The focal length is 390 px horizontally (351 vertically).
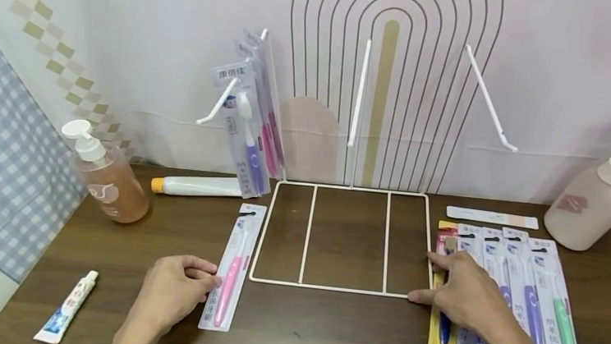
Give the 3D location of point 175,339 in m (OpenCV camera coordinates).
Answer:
(-0.167, 0.237, 0.491)

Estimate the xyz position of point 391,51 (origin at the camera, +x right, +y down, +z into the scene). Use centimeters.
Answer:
(10.7, -16.4, 49.7)

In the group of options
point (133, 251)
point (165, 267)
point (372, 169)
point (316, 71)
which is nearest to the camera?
point (165, 267)

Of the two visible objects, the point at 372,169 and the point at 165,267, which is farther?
the point at 372,169

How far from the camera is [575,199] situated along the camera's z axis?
532 mm

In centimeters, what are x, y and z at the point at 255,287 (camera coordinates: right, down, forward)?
(-6.9, 17.8, 53.6)

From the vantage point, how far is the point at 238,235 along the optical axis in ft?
1.96

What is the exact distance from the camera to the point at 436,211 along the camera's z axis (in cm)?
63.1

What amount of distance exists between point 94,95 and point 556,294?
0.72 metres

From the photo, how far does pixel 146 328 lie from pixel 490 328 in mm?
361

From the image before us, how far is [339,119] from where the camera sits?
1.918 feet

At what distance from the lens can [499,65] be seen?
48.2 cm

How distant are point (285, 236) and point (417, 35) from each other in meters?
0.35

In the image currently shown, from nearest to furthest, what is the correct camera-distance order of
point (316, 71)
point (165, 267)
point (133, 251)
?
point (165, 267) < point (316, 71) < point (133, 251)

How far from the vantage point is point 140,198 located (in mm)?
605

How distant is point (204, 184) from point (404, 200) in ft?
1.10

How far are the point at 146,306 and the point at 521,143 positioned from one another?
1.779 ft

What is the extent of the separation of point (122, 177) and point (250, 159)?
0.21m

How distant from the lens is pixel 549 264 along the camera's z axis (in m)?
0.55

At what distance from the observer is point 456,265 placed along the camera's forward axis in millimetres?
471

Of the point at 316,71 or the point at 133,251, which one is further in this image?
the point at 133,251

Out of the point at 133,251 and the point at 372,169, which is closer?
the point at 133,251

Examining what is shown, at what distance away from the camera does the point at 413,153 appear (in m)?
0.61
